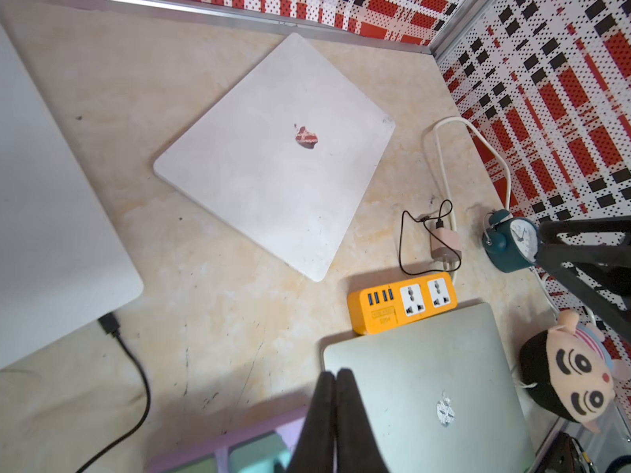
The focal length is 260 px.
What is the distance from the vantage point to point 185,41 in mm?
345

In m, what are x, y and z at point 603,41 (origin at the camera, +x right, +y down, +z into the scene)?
(0.483, -0.307, 0.410)

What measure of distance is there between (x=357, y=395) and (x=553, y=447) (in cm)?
54.1

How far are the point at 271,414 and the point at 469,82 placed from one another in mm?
736

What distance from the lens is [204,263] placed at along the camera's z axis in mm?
282

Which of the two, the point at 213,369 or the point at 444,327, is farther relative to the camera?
the point at 444,327

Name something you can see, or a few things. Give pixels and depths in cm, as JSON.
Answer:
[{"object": "bench", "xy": [217, 307], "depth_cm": 27.6}]

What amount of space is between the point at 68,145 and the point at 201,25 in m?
0.22

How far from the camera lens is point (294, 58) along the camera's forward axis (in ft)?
1.29

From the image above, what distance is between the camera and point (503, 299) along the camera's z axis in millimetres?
451

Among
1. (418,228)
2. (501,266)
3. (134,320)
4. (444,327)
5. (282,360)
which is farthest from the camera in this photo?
(501,266)

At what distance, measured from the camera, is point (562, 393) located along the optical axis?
0.35 meters

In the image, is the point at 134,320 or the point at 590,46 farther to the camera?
the point at 590,46

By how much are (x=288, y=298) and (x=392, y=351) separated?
0.467 ft

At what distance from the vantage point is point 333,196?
13.87 inches

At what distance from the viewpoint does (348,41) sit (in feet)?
1.63

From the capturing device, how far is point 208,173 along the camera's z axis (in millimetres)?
297

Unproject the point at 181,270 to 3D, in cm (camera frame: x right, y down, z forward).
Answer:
(-13.2, 3.1, 27.3)
